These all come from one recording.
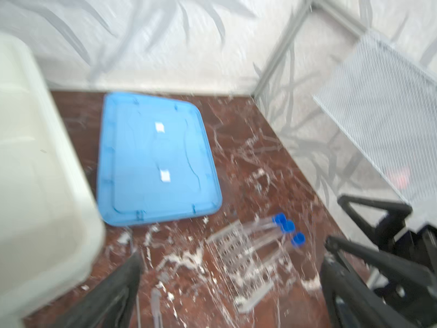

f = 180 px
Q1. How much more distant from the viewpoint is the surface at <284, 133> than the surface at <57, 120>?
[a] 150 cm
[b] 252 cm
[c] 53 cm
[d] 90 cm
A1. c

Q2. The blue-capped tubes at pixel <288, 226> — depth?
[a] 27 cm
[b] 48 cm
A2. b

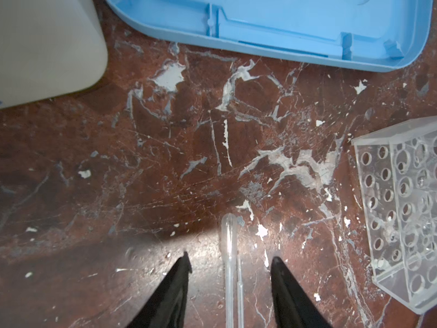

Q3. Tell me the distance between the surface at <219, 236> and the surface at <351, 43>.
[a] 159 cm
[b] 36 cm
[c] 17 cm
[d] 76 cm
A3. c

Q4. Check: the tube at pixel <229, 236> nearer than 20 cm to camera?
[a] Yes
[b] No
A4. a

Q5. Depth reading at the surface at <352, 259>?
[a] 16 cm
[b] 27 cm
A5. a

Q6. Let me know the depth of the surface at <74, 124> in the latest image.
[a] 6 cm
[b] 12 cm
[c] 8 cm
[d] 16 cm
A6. b

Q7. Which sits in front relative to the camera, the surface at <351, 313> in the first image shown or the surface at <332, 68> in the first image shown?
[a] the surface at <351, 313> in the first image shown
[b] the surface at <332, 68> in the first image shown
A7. a

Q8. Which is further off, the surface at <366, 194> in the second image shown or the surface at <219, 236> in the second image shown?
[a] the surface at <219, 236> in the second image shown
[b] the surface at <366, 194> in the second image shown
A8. b

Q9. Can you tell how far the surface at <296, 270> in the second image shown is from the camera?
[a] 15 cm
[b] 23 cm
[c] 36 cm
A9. a

